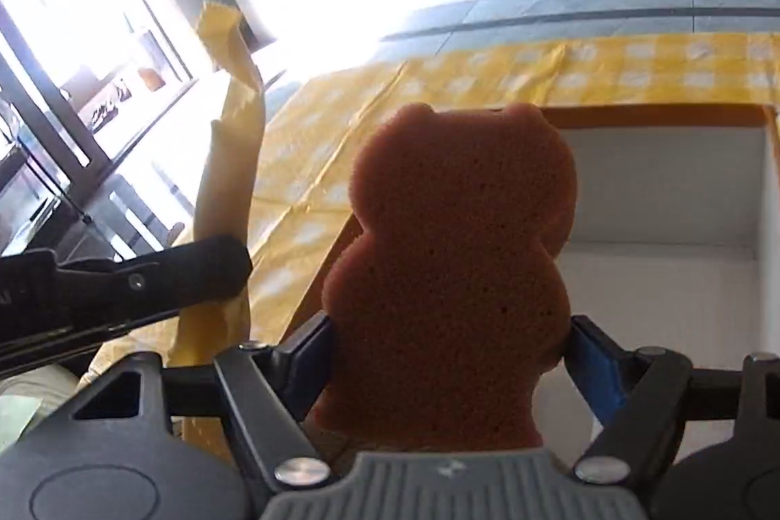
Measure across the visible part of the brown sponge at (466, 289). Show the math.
Real size ≈ 6.1 cm
Edges: (328, 275), (568, 301)
Apparent size = sqrt((568 - 328)^2 + (301 - 275)^2) = 241 px
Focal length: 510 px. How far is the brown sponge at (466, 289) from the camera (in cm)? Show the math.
Depth = focal length * real size / apparent size = 510 * 6.1 / 241 = 12.9 cm
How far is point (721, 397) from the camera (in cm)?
8.0
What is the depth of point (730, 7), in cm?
122.7
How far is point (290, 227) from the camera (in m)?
0.462
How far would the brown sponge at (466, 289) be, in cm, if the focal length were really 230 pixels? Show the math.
Depth = focal length * real size / apparent size = 230 * 6.1 / 241 = 5.8 cm
